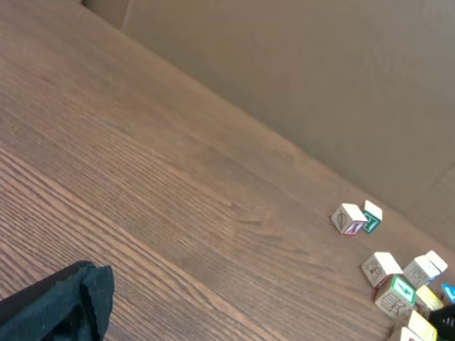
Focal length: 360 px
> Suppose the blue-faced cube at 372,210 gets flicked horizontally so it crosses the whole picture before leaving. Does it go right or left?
left
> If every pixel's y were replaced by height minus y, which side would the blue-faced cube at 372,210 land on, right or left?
right
